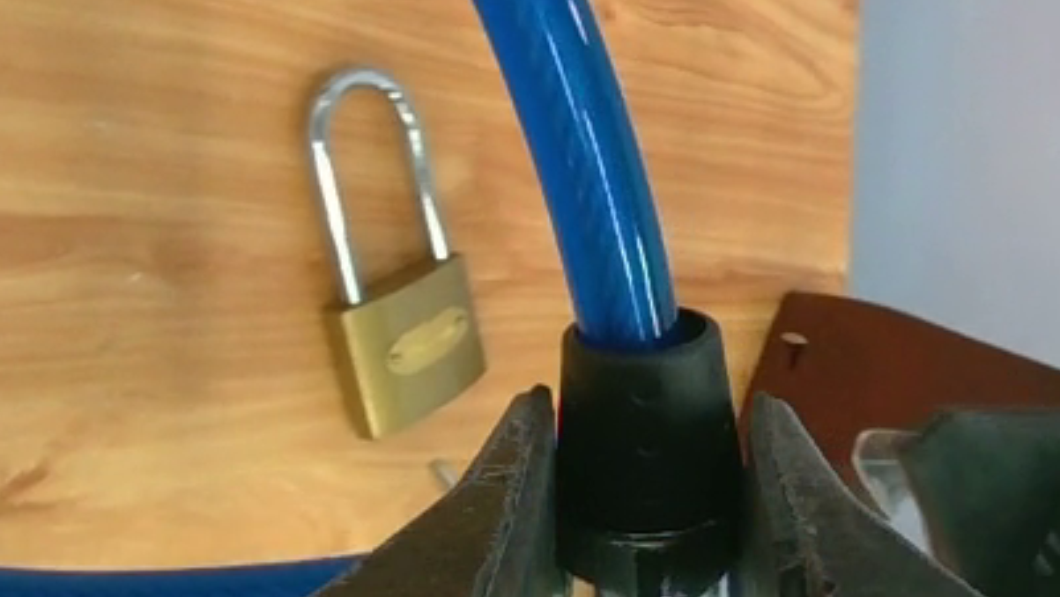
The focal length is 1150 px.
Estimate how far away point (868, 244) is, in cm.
76.6
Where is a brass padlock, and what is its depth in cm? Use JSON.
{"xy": [403, 320], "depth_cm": 36.9}
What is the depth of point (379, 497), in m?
0.384
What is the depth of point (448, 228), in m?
0.405
